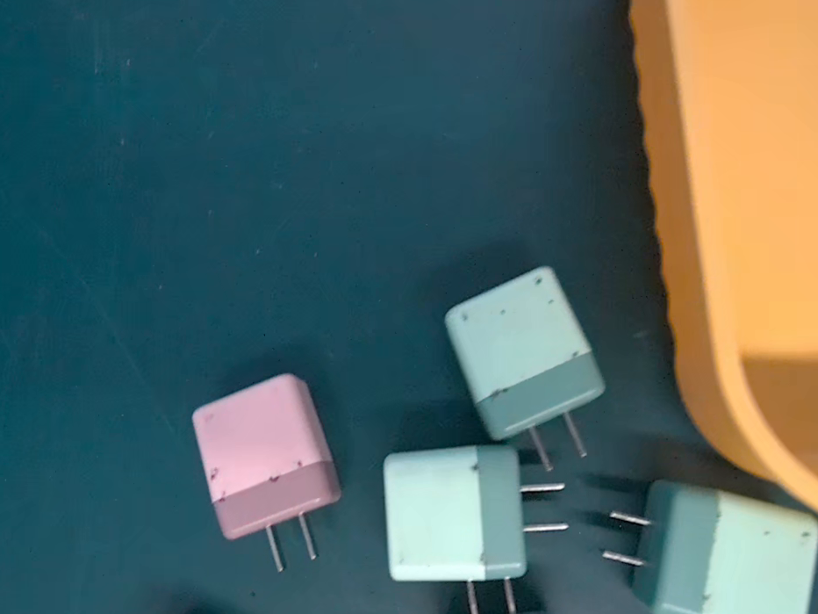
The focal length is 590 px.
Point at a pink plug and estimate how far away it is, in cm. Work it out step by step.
Position in the image: (266, 456)
Endpoints: (211, 495), (330, 456)
Size in pixels = √((330 - 211)² + (495 - 456)²) = 125 px
True size ≈ 4.4 cm
Distance = focal length × true size / size in pixels = 590 × 4.4 / 125 = 20.8 cm
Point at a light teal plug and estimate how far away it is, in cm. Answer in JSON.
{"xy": [728, 551], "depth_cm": 18.3}
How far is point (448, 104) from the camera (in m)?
0.233
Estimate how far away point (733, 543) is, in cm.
18.3
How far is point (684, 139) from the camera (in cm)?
15.8
